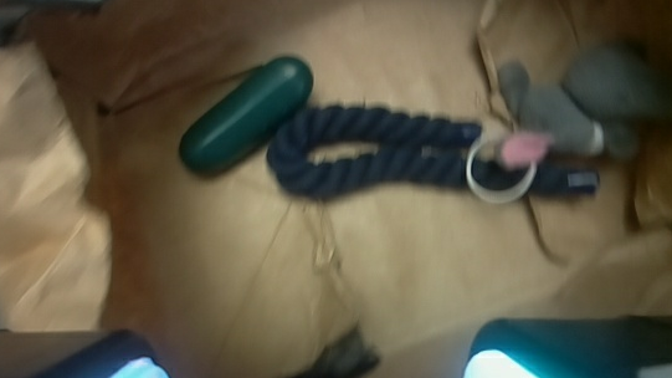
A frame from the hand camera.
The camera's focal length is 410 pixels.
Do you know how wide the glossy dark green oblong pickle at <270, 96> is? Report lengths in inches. 1.1
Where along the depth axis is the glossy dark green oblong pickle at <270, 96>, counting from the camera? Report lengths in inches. 7.3
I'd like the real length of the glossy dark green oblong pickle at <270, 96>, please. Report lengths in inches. 2.9
